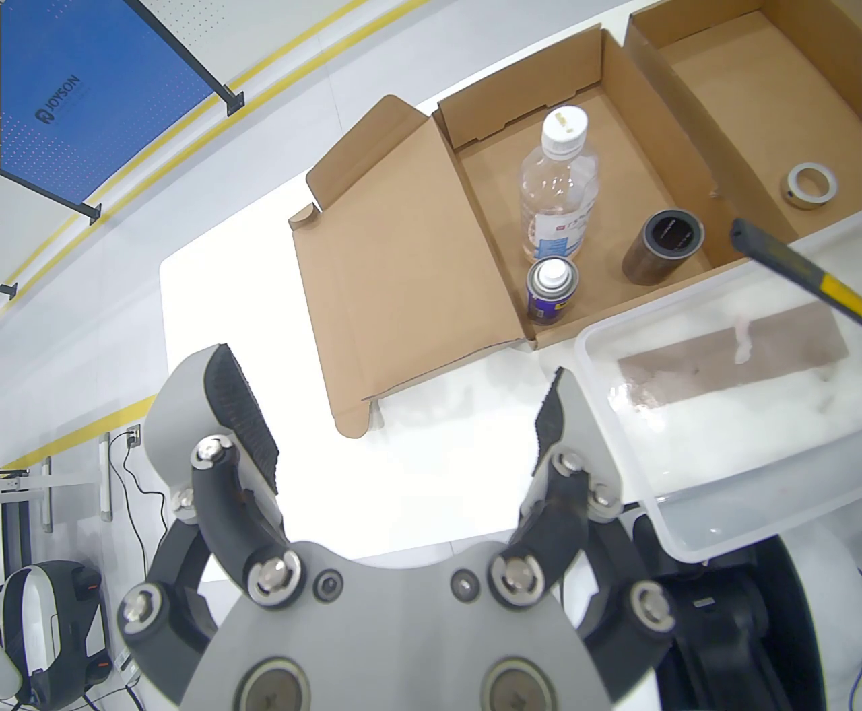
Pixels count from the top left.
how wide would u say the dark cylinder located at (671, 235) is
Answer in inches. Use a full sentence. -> The dark cylinder located at (671, 235) is roughly 1.9in across.
